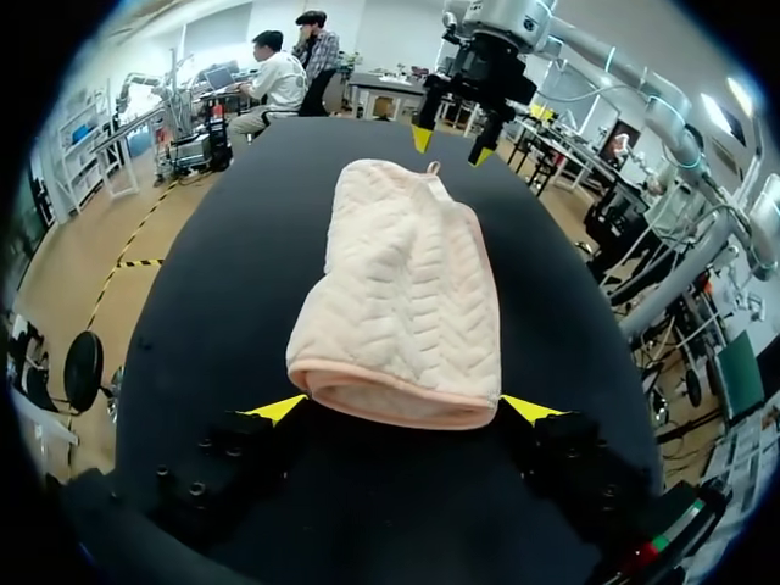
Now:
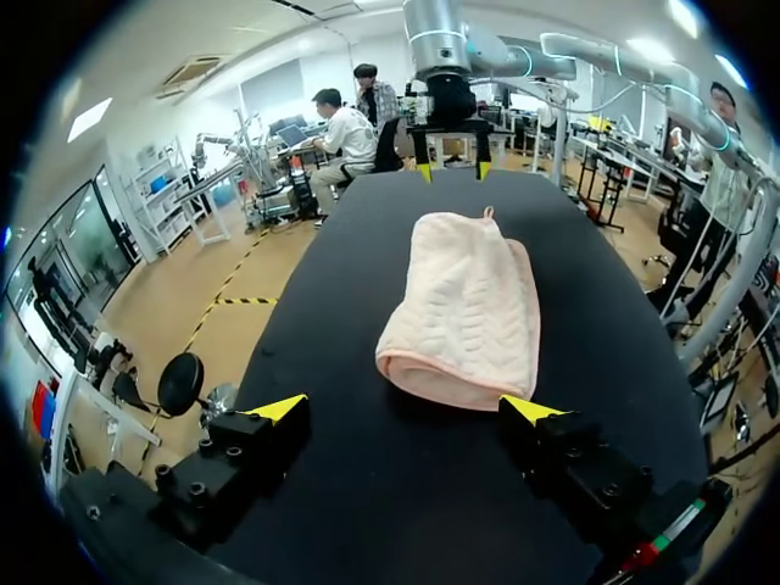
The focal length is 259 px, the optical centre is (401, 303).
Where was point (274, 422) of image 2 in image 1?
on the gripper
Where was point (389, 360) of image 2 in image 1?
[308, 372]
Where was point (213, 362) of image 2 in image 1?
[112, 340]
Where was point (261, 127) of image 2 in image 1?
[192, 69]
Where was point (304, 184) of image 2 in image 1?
[220, 132]
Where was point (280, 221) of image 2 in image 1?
[190, 172]
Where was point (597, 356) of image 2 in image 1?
[560, 351]
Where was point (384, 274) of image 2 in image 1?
[296, 231]
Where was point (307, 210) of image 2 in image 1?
[220, 161]
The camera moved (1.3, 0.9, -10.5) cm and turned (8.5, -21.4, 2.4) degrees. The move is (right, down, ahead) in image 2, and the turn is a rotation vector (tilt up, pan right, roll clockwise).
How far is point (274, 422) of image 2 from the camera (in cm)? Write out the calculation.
Match in image 1: it moves with the camera, so can't triangulate
Depth by eye ≈ 7.6 cm
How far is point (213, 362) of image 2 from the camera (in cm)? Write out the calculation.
Match in image 1: (112, 340)
Lens distortion: too large to triangulate
Depth by eye ≈ 130.4 cm
